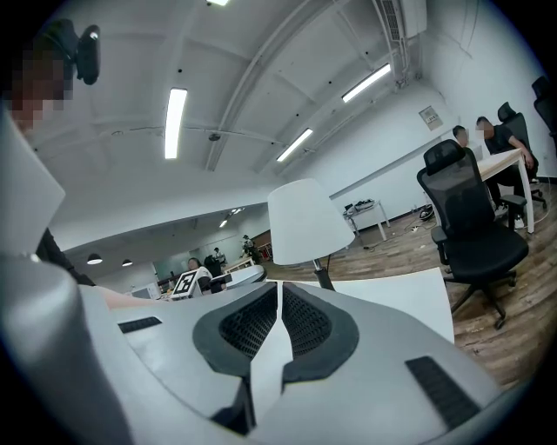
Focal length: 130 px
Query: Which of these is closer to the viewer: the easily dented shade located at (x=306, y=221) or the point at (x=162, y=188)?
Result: The easily dented shade located at (x=306, y=221)
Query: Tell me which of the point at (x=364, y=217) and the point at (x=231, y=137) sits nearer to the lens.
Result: The point at (x=231, y=137)
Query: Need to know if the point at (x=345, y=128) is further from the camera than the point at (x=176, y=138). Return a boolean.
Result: True
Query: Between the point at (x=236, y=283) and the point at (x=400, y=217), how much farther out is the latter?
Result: 260 cm
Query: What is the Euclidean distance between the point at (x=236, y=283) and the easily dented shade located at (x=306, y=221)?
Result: 17 cm
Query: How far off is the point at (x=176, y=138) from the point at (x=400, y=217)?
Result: 505 cm
